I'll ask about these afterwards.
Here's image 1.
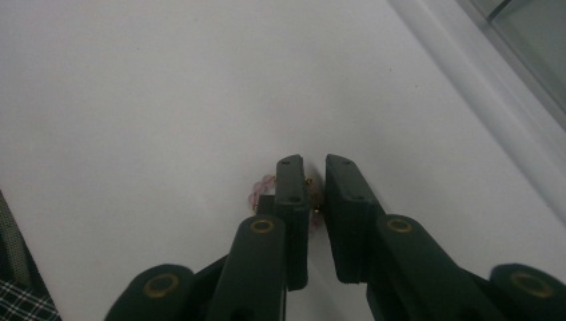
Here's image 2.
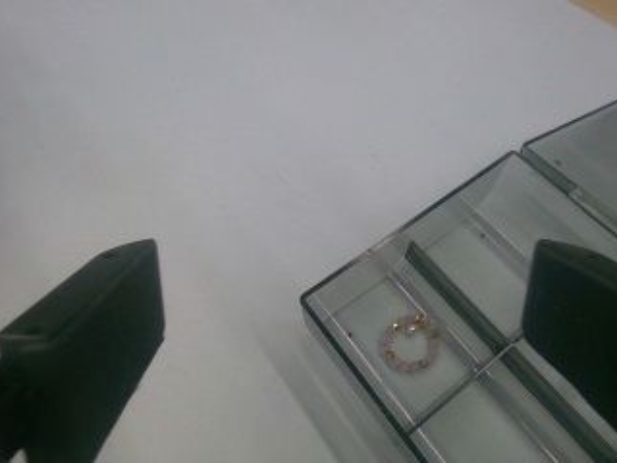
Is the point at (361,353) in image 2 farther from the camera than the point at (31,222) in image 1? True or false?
True.
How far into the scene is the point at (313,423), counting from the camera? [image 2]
7.2 inches.
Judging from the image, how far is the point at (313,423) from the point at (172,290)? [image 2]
3.7 inches.
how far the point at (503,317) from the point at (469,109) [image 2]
5.4 inches.
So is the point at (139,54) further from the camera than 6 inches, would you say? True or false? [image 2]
True.
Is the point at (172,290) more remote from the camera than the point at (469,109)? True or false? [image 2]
False.
